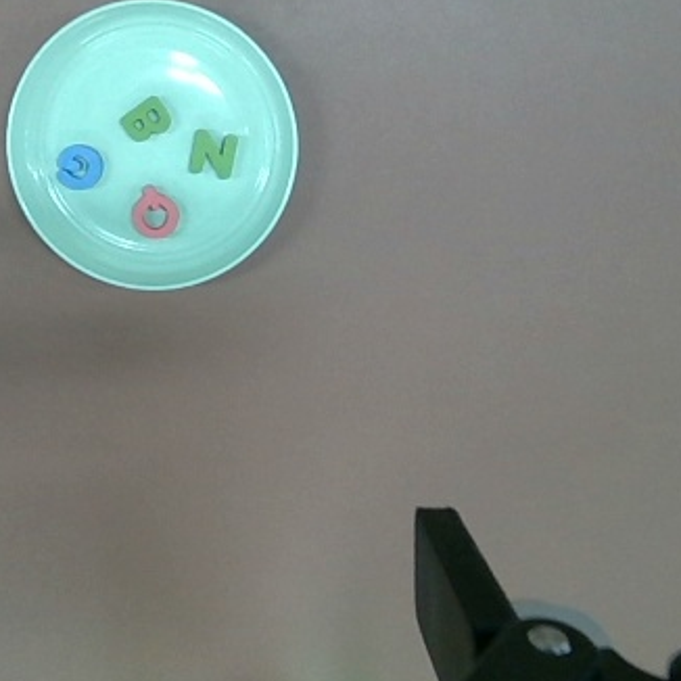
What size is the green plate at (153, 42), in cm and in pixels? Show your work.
Actual span ~ 19.8 cm
Edges: (153, 1), (153, 291)
Span in the image = 291 - 1 = 290 px
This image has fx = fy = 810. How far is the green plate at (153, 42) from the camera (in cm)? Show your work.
Depth = focal length * actual span / span in the image = 810 * 19.8 / 290 = 55.3 cm
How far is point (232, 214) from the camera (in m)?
0.577
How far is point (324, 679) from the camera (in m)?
0.651
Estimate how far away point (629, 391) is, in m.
0.604
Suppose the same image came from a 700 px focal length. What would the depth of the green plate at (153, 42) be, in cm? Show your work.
Depth = focal length * actual span / span in the image = 700 * 19.8 / 290 = 47.8 cm
